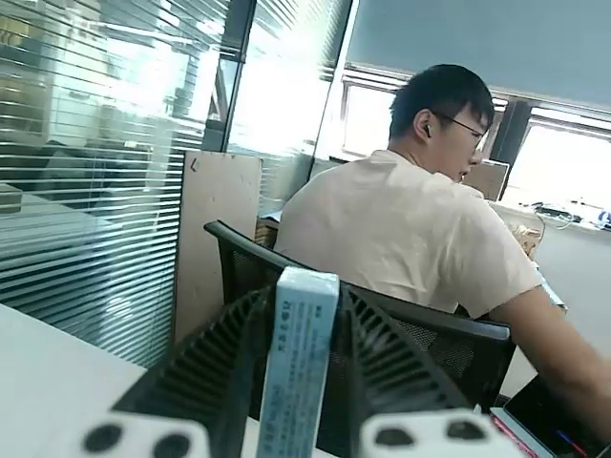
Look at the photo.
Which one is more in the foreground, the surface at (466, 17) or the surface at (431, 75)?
surface at (431, 75)
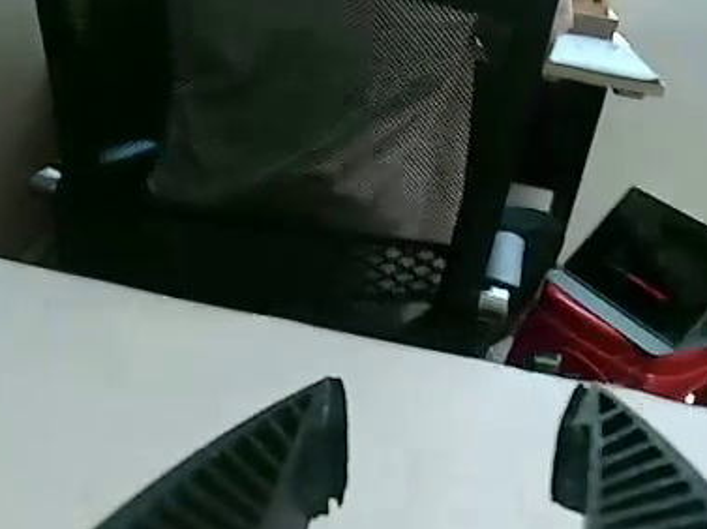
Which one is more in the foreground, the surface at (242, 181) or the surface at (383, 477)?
surface at (383, 477)
